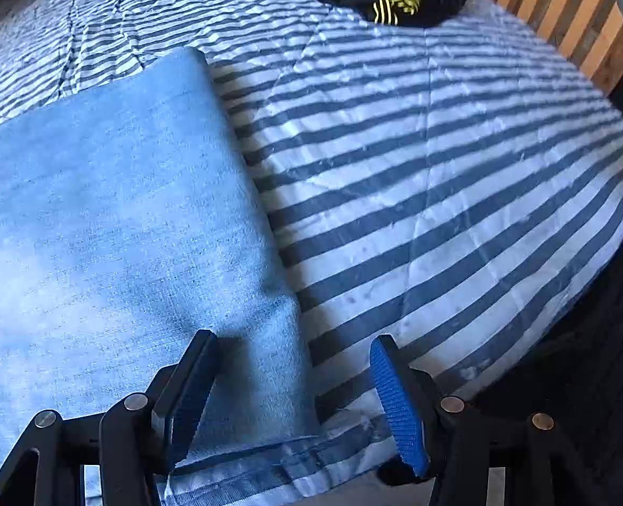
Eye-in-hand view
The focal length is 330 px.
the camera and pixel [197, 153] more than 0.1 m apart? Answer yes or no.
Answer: Yes.
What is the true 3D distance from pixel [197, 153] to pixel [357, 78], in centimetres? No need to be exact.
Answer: 14 cm.
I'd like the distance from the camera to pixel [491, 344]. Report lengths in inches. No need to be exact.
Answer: 5 in.
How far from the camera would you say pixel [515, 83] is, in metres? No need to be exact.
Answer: 0.25 m.
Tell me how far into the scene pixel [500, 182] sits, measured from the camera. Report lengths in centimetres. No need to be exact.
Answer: 18 cm.
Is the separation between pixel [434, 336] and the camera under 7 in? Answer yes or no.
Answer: Yes.
